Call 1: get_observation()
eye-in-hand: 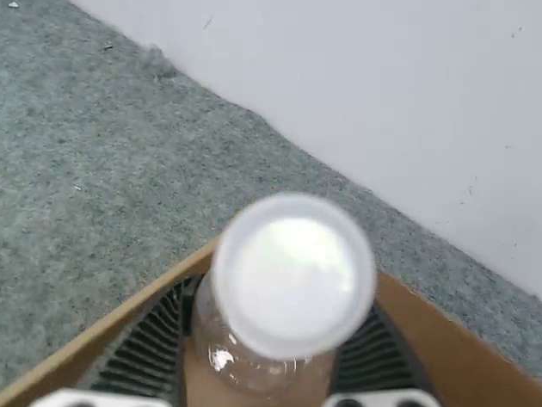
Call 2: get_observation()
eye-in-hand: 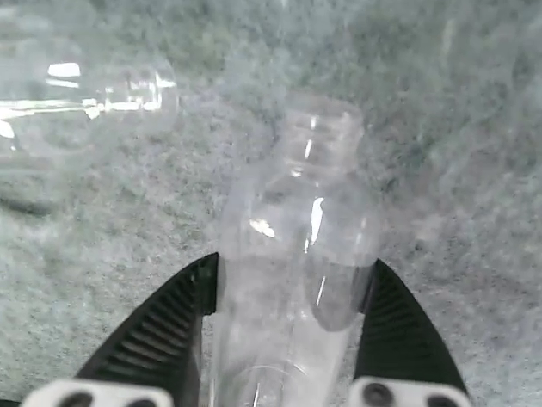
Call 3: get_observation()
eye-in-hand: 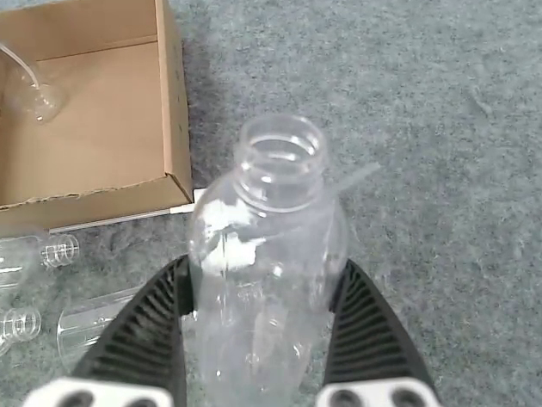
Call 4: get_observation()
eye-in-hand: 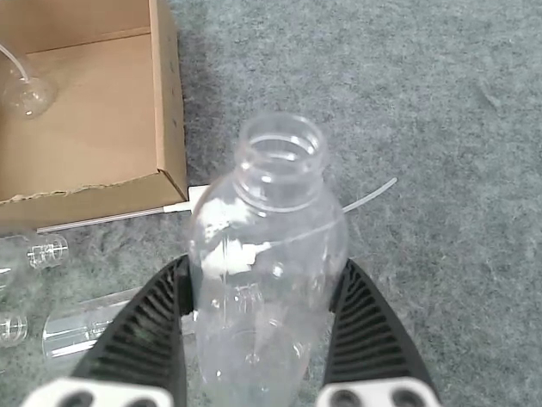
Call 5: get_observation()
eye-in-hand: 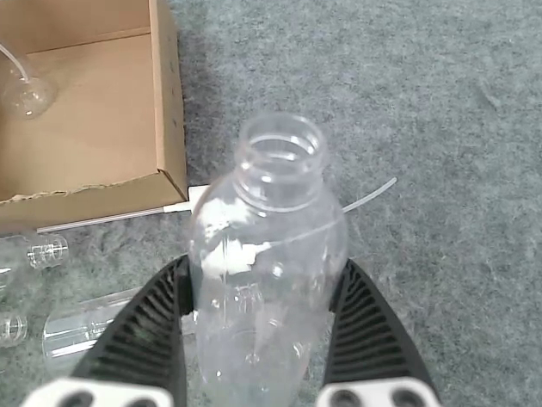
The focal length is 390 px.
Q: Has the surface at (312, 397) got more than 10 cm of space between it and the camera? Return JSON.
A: {"answer": true}
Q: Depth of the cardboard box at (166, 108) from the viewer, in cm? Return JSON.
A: {"answer_cm": 23.8}
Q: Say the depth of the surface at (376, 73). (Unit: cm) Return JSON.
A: {"answer_cm": 29.9}
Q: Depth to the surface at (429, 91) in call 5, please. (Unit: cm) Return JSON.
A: {"answer_cm": 28.9}
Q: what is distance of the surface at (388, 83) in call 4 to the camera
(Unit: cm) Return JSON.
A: {"answer_cm": 28.7}
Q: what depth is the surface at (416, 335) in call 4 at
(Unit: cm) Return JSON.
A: {"answer_cm": 21.6}
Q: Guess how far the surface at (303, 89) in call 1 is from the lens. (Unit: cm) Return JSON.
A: {"answer_cm": 27.5}
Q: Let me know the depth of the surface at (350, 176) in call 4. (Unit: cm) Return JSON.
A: {"answer_cm": 25.8}
